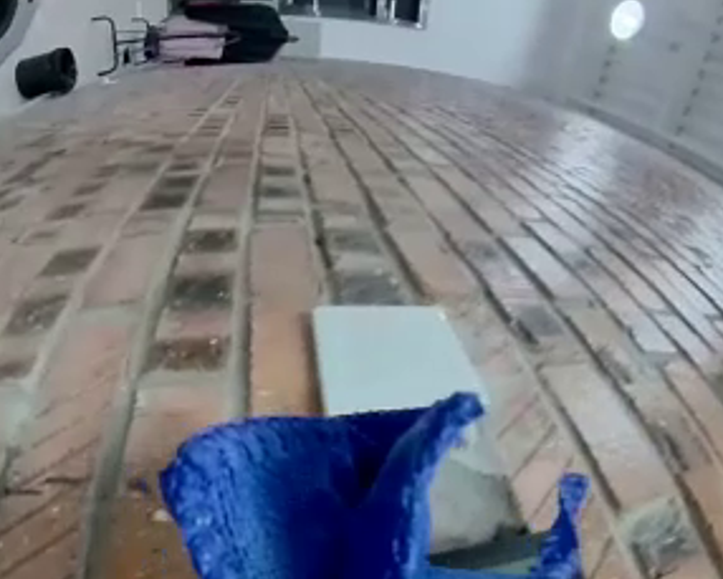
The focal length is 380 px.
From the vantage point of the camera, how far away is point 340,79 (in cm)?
173.0

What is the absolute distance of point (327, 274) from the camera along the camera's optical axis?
30.1cm

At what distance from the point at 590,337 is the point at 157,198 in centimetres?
45.0

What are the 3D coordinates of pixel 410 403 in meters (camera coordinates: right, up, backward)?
(0.025, -0.057, -0.188)

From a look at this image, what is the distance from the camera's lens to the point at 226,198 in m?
0.42

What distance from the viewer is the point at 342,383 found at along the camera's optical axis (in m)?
0.20

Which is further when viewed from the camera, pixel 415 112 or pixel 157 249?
pixel 415 112

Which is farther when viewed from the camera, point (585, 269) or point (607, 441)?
point (585, 269)

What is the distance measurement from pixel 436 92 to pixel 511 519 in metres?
1.92

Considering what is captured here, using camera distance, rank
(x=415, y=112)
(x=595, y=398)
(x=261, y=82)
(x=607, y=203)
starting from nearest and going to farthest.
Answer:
1. (x=595, y=398)
2. (x=607, y=203)
3. (x=415, y=112)
4. (x=261, y=82)

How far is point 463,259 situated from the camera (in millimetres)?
353

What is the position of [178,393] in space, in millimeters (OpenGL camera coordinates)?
(-99, -51, -188)

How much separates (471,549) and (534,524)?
46mm

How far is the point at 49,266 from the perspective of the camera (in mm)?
291

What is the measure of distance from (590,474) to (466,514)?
3.24 inches

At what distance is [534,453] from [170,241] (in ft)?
1.08

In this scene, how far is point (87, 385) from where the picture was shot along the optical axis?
0.19 metres

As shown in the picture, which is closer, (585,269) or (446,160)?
(585,269)

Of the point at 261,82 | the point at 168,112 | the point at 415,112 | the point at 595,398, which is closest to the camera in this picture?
the point at 595,398

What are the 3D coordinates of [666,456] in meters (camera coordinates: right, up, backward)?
(0.196, -0.091, -0.186)

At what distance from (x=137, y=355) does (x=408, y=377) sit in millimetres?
160

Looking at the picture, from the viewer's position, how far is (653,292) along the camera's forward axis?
1.238 feet

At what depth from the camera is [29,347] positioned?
0.21 metres
